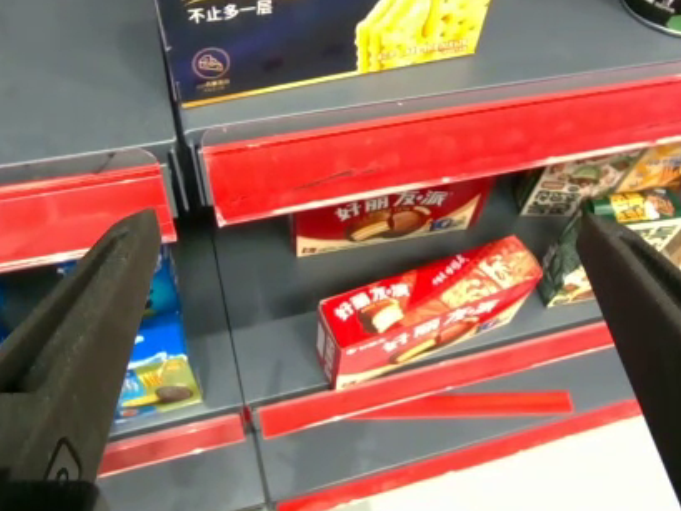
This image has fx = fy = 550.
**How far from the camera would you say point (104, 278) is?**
9.4 cm

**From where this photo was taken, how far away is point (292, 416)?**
62.1 cm

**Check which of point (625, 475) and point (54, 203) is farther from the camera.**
point (625, 475)

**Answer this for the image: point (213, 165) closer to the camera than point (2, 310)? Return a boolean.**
true

